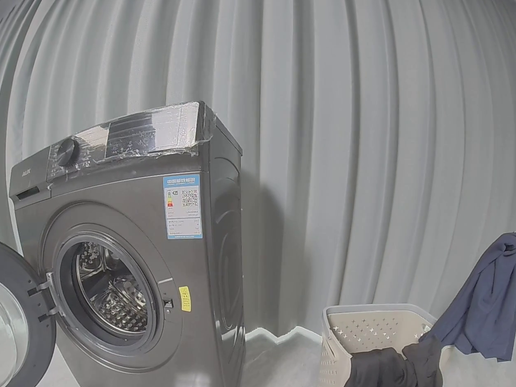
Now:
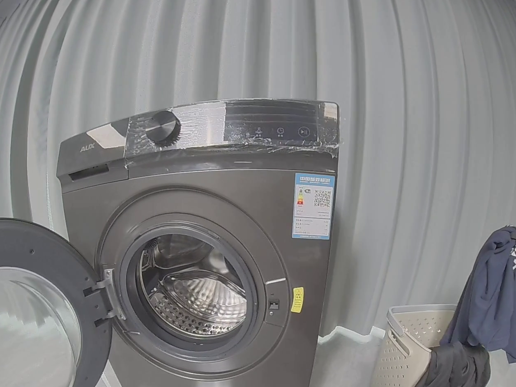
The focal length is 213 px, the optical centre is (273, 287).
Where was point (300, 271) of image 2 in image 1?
[181, 271]
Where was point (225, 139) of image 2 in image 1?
[107, 157]
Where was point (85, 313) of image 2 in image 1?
[30, 310]
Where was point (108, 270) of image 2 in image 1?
[49, 273]
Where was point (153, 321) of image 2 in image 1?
[89, 317]
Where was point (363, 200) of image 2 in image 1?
[313, 195]
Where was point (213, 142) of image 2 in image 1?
[100, 160]
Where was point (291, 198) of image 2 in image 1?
[162, 201]
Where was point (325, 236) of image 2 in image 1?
[197, 235]
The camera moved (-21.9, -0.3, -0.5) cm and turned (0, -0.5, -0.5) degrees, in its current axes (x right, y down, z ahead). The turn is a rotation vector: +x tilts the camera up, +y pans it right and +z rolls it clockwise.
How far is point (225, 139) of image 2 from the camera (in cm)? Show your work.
Same point in image 1: (107, 157)
Lens distortion: too large to triangulate
Depth by eye ≈ 29.3 cm
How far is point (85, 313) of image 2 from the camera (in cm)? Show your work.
Same point in image 1: (30, 310)
Lens distortion: too large to triangulate
Depth by eye ≈ 36.4 cm
